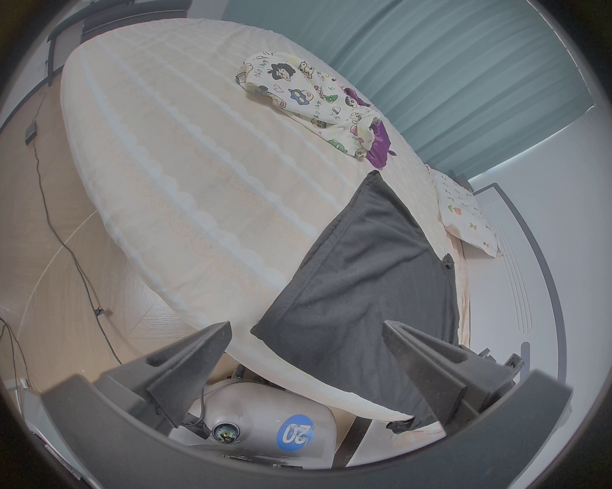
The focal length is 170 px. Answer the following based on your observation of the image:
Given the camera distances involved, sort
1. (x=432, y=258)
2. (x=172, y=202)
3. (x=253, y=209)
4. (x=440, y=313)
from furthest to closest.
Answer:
(x=432, y=258) > (x=440, y=313) > (x=253, y=209) > (x=172, y=202)

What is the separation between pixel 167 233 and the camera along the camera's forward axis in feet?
0.40

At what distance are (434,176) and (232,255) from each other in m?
1.28

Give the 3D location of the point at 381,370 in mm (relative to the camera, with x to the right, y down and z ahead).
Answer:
(113, 186, 195)

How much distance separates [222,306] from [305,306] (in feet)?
0.26

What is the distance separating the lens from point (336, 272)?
199mm

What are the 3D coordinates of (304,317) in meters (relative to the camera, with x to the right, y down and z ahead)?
(-0.001, 0.075, 0.162)

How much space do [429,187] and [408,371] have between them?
0.99 meters

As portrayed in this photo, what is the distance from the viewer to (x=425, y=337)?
0.06 m

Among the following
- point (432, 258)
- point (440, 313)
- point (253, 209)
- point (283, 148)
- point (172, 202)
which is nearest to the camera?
point (172, 202)

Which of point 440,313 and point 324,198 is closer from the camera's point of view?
point 324,198

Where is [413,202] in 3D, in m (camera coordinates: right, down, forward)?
(0.357, -0.139, 0.478)

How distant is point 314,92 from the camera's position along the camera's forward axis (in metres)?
0.28

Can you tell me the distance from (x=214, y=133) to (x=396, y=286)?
14.52 inches

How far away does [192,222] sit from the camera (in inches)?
5.39

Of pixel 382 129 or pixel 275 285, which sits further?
pixel 382 129

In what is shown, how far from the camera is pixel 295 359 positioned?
14.5 centimetres

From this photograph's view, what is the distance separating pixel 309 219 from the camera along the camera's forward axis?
214 millimetres

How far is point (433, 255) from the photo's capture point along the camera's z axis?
41.1 cm

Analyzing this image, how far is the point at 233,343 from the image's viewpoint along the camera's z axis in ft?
0.44

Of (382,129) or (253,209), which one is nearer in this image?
(253,209)

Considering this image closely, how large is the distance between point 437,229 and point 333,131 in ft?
1.86
